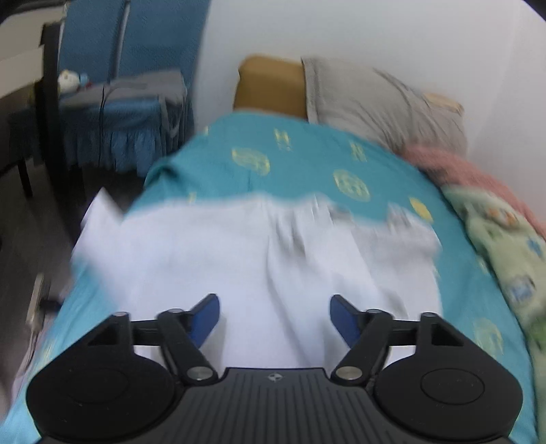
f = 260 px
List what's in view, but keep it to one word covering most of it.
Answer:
Fabric
does the camera sit more than 4 centimetres from the surface at 419,348
Answer:
Yes
How far does the camera sit from the teal bed sheet at 307,161? Answer in cm. Number only.
Answer:
49.2
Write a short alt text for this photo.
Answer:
A black gripper reaches toward crumpled white cloth lying on a teal surface.
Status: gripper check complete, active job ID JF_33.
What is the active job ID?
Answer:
The active job ID is JF_33.
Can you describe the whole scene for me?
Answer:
Rumpled pale cloth is spread over a teal covering, with a dark two-sided gripper in the foreground. Patterned fabric with light spots lies to the right and at the back, near a tan object. On the left there is a dark upright frame and something blue behind it, against a pale wall.
